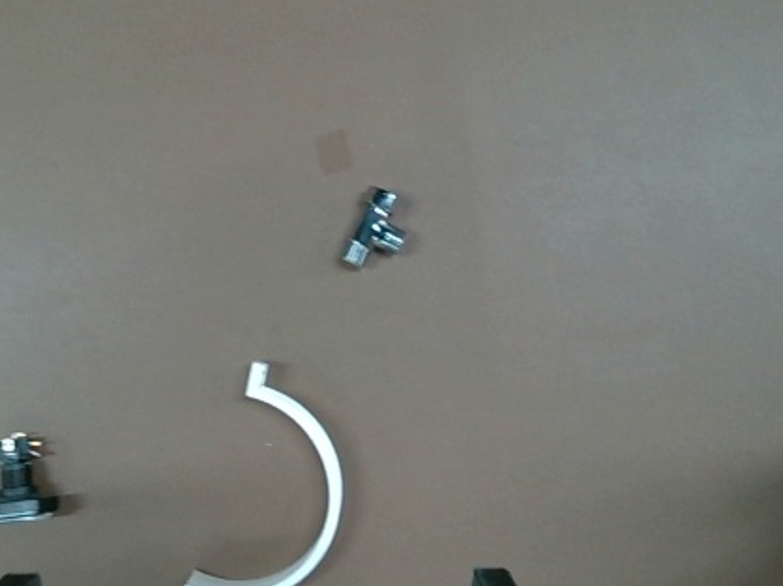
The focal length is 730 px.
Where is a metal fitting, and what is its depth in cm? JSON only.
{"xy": [379, 234], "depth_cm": 52.2}
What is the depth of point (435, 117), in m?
0.53
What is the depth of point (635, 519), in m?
0.52
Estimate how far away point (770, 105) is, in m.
0.51
